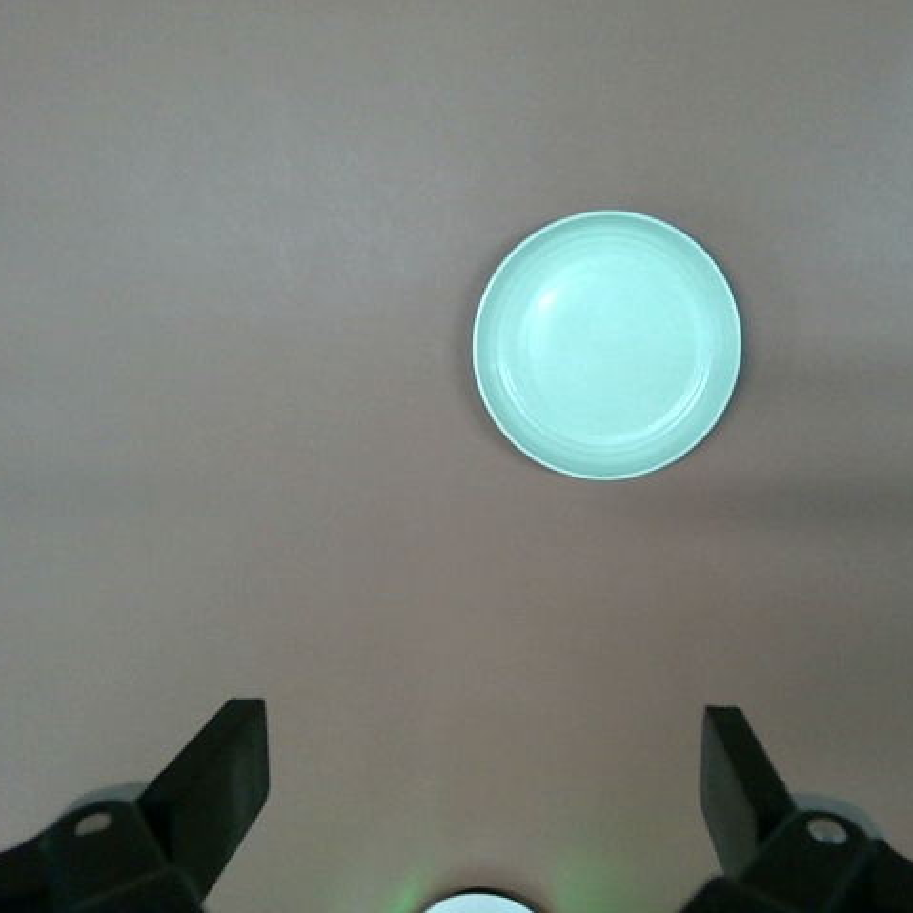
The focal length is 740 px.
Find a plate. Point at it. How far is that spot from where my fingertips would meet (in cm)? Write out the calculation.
Where the fingertips would meet: at (485, 742), depth: about 16.4 cm
Plate: at (608, 330), depth: about 56.9 cm
Forward = object depth - fingertip depth = 56.9 - 16.4 = 40.5 cm
Right of the fingertips: about 6.9 cm
Down from the fingertips: about -16.5 cm
Distance = sqrt(forward^2 + right^2 + down^2) = sqrt(40.5^2 + 6.9^2 + (-16.5)^2) = 44.3 cm
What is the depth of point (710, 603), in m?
0.62
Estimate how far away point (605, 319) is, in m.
0.57
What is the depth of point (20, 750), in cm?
69.3
